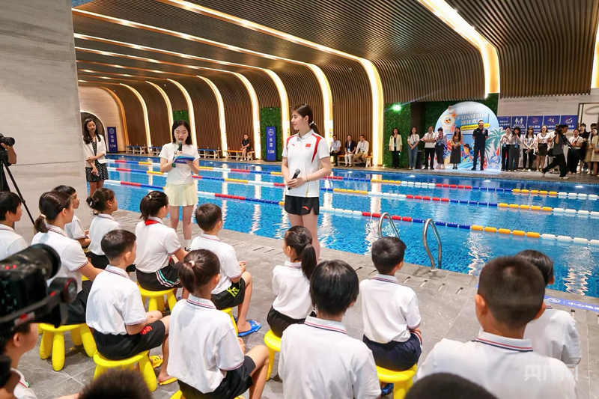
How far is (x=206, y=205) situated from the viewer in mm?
3488

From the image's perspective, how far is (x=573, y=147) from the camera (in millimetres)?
13297

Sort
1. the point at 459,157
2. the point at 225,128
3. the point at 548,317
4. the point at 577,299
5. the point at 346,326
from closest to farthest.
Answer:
the point at 548,317, the point at 346,326, the point at 577,299, the point at 459,157, the point at 225,128

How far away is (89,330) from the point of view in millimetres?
3049

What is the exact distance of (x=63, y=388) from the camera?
264 cm

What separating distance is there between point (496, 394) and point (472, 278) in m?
3.37

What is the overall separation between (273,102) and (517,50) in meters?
12.1

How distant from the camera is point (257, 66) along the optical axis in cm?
1836

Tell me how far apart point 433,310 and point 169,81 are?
2443cm

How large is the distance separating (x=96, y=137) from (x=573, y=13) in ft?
37.1

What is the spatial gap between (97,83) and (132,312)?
28.5 m

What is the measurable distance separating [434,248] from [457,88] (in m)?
11.3

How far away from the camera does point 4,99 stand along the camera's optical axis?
198 inches

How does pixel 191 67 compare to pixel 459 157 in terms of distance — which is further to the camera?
pixel 191 67

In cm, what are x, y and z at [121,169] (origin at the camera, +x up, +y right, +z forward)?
(142, -840, 1867)

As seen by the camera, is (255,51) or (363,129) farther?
(363,129)

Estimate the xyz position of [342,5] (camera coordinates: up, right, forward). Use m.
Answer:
(4.35, 0.97, 8.87)

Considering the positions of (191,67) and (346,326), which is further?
(191,67)

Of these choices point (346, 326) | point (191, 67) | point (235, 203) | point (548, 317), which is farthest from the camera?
point (191, 67)

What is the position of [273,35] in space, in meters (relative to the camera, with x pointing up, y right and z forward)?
(5.00, -0.79, 12.05)

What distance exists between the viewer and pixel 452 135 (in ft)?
55.9

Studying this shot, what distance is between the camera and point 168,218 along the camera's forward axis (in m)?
8.03

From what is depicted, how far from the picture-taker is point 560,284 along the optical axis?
5.20 metres
